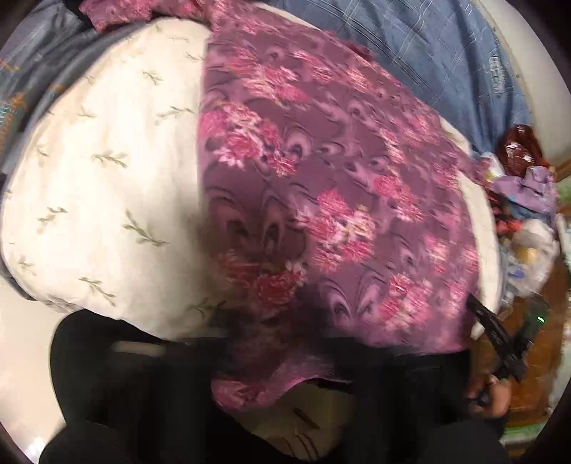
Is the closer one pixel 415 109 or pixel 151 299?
pixel 151 299

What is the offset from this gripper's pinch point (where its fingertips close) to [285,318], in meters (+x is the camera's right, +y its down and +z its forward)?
(0.004, 0.012, -0.012)

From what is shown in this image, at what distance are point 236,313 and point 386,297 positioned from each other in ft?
0.35

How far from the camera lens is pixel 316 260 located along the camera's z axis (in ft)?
0.43

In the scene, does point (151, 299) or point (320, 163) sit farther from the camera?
point (320, 163)

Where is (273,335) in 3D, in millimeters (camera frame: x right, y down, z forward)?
(-3, 55, 113)

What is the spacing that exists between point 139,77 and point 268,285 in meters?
0.18

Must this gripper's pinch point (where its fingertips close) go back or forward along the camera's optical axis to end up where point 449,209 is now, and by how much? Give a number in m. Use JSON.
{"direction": "forward", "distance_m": 0.087}

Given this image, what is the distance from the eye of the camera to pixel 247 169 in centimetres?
11.8

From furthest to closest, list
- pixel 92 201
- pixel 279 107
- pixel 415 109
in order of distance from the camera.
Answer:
pixel 415 109
pixel 279 107
pixel 92 201

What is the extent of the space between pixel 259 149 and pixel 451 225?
24.6 cm

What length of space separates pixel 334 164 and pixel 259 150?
0.05 m

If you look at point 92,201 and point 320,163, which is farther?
point 320,163

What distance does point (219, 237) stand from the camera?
0.365ft

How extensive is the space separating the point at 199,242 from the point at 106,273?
5.7cm

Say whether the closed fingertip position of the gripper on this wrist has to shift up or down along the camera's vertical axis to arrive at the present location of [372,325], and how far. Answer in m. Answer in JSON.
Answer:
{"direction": "down", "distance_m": 0.031}

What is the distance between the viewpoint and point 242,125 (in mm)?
120

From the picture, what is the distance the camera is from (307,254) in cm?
12.8

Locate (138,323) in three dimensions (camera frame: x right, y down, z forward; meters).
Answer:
(-0.074, 0.046, 0.092)

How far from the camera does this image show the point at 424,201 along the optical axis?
192 mm

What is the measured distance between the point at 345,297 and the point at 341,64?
0.26 metres

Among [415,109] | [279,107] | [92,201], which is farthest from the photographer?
[415,109]

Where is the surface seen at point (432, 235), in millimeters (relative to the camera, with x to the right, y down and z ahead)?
(159, 0, 189)

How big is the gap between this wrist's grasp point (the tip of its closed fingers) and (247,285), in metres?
0.02

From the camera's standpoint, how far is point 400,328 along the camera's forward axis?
0.500 ft

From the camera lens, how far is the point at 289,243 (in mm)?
124

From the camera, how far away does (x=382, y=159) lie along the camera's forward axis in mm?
167
